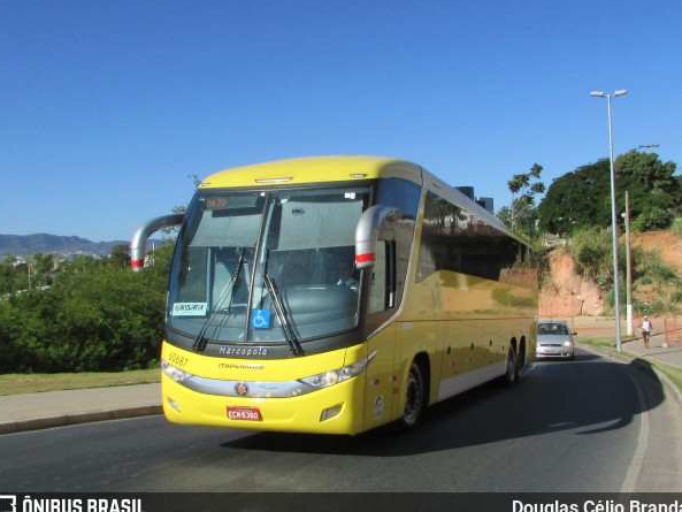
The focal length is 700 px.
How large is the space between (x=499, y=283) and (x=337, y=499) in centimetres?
966

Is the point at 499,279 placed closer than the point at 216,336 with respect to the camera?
No

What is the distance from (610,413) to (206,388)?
7677mm

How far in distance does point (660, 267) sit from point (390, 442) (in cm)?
6283

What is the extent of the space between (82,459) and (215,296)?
2450 millimetres

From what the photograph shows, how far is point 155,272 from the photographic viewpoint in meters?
30.9

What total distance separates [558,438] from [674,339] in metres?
36.6

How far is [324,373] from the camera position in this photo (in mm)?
7215

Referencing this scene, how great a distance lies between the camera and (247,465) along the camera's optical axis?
751cm

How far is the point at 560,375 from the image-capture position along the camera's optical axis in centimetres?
1992

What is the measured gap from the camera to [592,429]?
33.8 feet

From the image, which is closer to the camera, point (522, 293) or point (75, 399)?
point (75, 399)

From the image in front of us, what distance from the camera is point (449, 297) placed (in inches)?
428

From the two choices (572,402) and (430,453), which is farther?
(572,402)

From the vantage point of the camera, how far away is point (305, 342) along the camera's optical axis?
7.29m

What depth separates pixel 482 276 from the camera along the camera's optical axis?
1340 cm

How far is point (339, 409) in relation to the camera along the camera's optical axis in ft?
23.7

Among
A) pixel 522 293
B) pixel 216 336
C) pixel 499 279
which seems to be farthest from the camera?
pixel 522 293

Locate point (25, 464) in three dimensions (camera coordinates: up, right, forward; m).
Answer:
(-2.33, -3.52, 7.79)

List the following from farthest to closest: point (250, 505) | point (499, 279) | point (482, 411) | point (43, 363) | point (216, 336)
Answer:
point (43, 363) > point (499, 279) > point (482, 411) > point (216, 336) > point (250, 505)

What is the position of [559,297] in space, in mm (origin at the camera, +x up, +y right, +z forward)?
(-4165, 21998, 70257)

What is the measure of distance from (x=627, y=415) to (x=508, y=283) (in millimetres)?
4878

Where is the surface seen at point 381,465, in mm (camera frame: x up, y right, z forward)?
(-2273, 437, 7579)
